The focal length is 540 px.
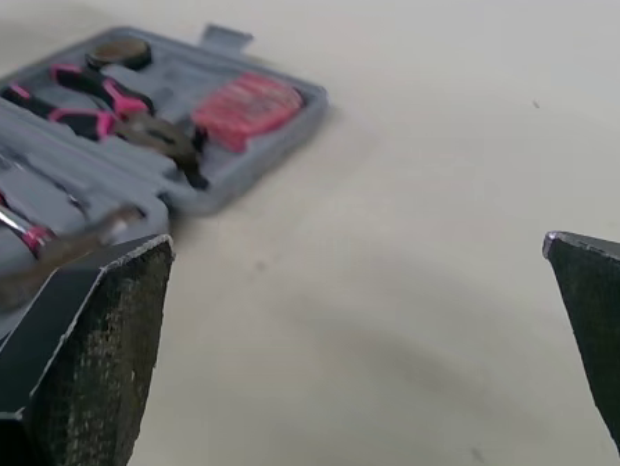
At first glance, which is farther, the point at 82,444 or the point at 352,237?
the point at 352,237

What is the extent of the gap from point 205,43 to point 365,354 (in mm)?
259

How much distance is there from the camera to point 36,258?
0.235 metres

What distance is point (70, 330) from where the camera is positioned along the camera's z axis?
62 mm

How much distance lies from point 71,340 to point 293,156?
0.240 metres

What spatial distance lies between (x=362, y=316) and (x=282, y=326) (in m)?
0.032

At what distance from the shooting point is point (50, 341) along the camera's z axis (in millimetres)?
61

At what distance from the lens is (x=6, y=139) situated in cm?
30.2

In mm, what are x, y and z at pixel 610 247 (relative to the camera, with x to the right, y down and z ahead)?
(48, 2, 86)

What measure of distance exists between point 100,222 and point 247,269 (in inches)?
2.85

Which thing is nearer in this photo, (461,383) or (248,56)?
(461,383)

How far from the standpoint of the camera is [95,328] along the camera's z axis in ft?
0.223

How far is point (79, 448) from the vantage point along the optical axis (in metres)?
0.064

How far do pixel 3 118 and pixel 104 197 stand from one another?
108mm

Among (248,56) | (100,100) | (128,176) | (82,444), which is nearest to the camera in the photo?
(82,444)

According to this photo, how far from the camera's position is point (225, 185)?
0.262 metres

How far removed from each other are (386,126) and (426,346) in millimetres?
148

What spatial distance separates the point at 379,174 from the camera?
0.923ft

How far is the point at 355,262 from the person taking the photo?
0.239m

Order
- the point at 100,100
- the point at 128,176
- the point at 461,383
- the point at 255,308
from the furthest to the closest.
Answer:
1. the point at 100,100
2. the point at 128,176
3. the point at 255,308
4. the point at 461,383

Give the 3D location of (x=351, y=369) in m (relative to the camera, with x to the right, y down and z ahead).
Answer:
(0.015, 0.050, 0.202)

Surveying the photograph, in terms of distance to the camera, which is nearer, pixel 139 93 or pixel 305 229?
pixel 305 229

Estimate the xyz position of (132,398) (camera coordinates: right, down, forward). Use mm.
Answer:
(-26, 24, 80)
